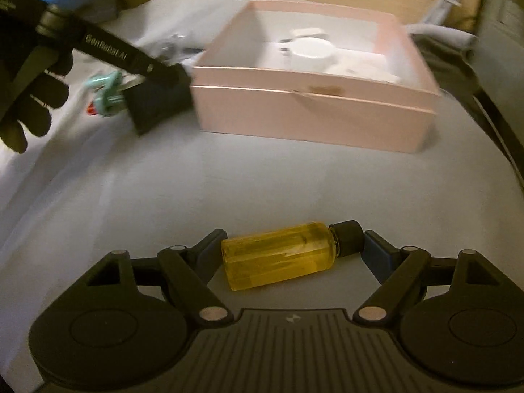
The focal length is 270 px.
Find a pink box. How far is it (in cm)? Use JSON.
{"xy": [315, 107], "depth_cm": 20.3}
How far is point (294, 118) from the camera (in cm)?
21.4
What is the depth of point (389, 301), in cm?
6.1
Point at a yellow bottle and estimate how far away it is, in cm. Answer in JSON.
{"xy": [282, 259], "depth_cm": 12.4}
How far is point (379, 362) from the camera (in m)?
0.040
